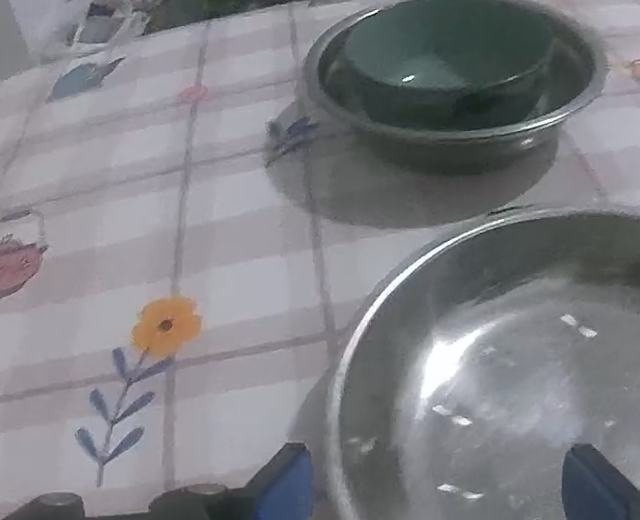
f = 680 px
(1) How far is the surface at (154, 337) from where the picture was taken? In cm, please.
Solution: 31.4
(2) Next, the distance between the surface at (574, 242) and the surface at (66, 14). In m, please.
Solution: 1.932
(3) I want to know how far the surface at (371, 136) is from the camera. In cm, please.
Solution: 35.3
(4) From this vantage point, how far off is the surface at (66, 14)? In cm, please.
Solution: 183.4
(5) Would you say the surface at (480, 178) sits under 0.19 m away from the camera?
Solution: no
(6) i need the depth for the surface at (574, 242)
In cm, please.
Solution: 27.1
